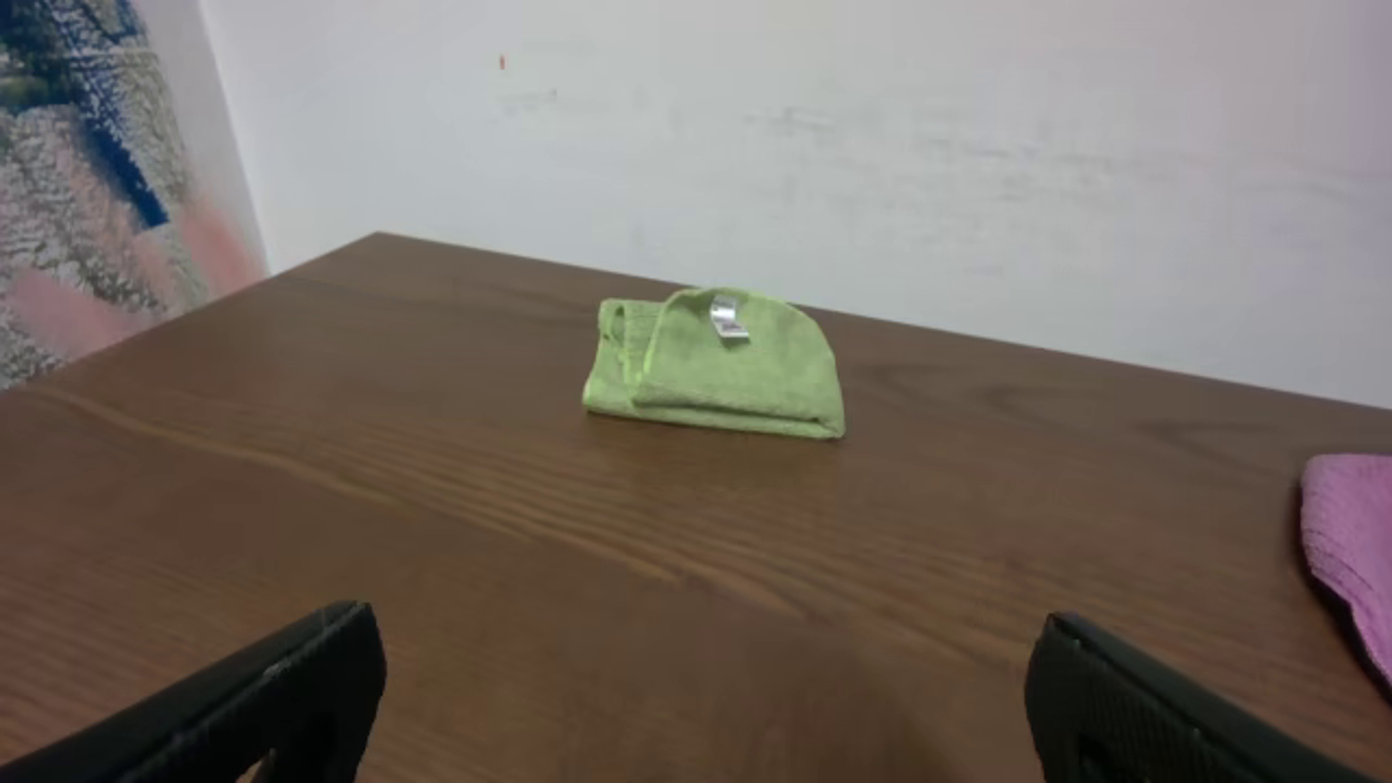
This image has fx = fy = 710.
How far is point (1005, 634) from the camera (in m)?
0.32
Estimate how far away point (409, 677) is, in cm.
28.6
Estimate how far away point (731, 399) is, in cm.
44.8
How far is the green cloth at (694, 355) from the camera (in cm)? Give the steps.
Real span ≈ 15.9 cm
Edges: (599, 346), (833, 370)
Span in pixels = √((833 - 599)² + (370 - 346)²) = 235 px
Depth = focal length · real span / span in pixels = 710 · 15.9 / 235 = 48.0 cm
